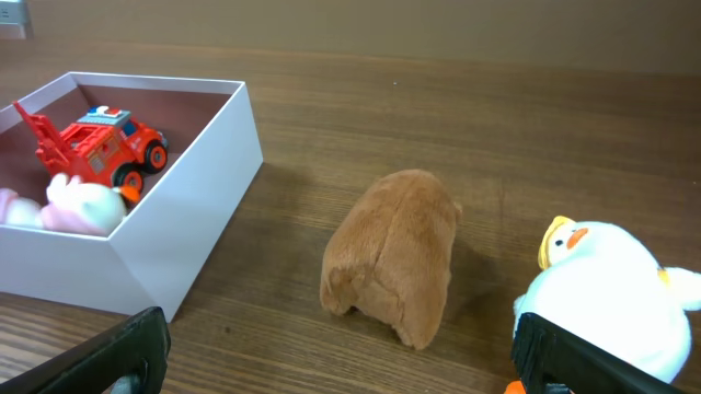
Scanning the image column by column from right to left, which do you reach first, the brown plush or the pink toy at pixel x=85, y=208? The brown plush
Could the gripper sweep through the whole right half of the photo and hit the pink toy at pixel x=85, y=208? No
Tap the white penguin-like toy at pixel x=617, y=299 on its side farthest from the red toy fire truck. Does it scoot left or right as the camera sees it? Left
Does the red toy fire truck fall inside the left half of the frame? Yes
Which way should the white penguin-like toy at pixel x=617, y=299 slide to get closer to the centre of the photo, left or right? Left
